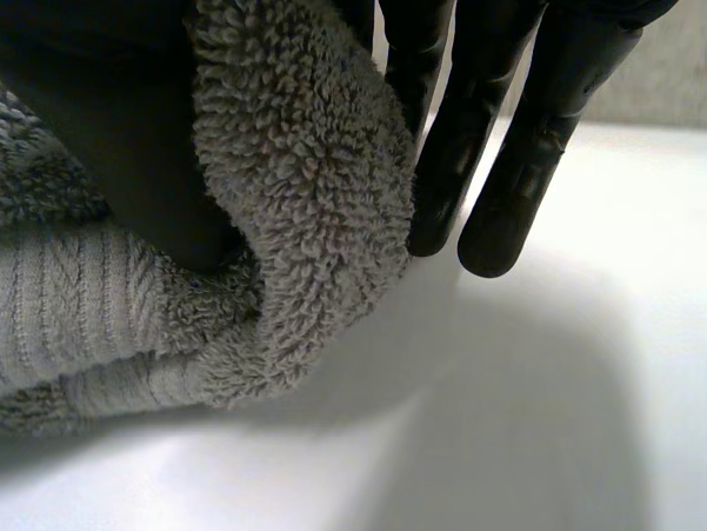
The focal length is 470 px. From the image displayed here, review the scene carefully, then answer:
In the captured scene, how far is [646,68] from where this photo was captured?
522mm

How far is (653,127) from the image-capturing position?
53.5 cm

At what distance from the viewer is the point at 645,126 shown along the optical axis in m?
0.543

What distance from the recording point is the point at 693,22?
488 millimetres

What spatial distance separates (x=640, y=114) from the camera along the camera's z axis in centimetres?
54.1
